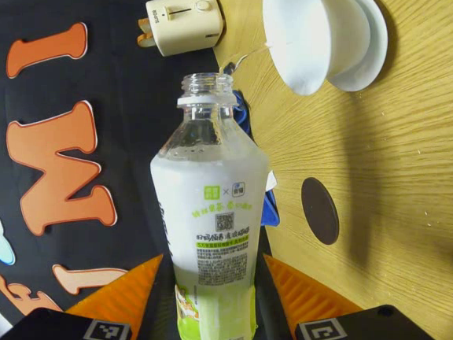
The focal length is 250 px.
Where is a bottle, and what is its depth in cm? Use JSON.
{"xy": [208, 164], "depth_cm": 9.5}
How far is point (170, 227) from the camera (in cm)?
11.0
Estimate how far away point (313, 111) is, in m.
0.233
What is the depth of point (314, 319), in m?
0.073
